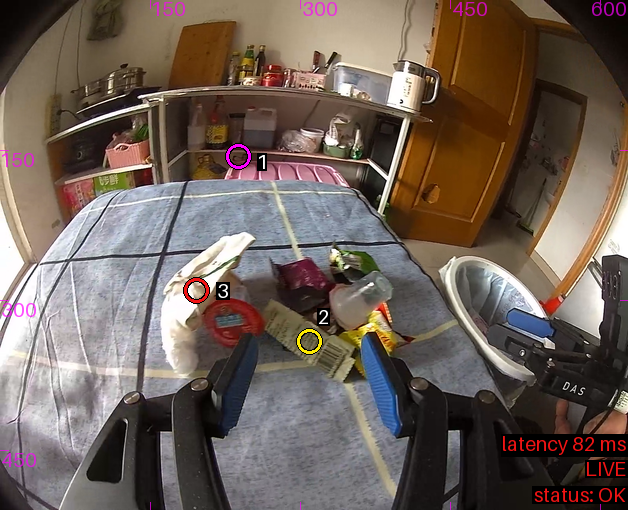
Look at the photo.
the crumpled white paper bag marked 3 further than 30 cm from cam No
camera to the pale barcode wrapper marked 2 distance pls 18.2 cm
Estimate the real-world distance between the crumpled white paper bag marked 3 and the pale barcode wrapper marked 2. 9.4 cm
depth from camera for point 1 113.4 cm
